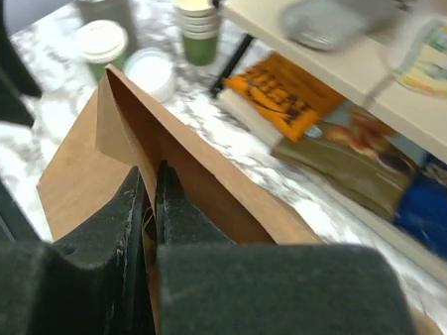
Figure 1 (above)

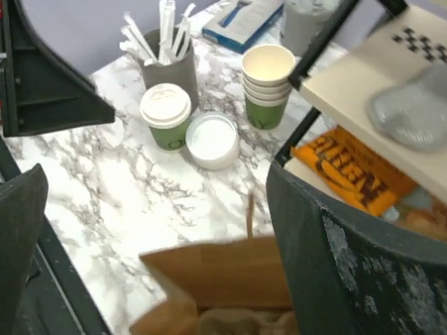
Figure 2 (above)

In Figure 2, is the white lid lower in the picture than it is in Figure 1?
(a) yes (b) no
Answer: a
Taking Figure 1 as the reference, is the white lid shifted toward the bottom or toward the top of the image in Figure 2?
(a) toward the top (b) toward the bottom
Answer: b
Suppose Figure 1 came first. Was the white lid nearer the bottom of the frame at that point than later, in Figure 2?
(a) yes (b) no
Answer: b
